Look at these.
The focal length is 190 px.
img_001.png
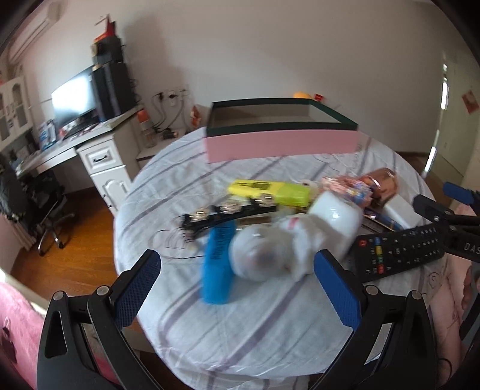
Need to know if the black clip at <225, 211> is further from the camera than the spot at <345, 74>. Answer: no
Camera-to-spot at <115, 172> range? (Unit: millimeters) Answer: 918
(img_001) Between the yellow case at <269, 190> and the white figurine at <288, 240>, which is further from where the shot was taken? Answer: yellow case
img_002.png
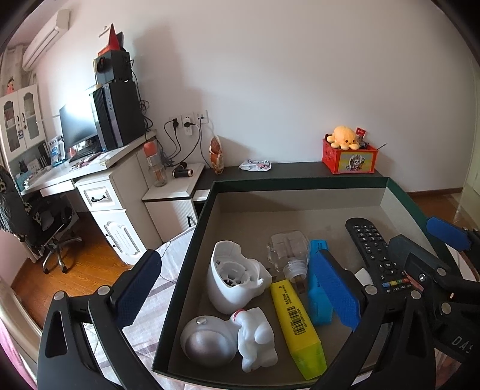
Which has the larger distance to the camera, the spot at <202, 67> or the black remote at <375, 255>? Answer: spot at <202, 67>
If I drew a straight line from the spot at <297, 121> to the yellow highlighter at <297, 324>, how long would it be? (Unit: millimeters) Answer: 1124
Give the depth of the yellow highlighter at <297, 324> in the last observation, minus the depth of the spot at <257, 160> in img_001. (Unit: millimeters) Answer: -174
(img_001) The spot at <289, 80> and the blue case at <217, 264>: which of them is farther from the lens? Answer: spot at <289, 80>
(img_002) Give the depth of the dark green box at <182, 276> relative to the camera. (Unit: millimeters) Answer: 135
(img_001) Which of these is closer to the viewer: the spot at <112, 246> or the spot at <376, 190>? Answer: spot at <376, 190>
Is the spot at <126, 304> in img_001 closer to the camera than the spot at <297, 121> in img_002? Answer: yes
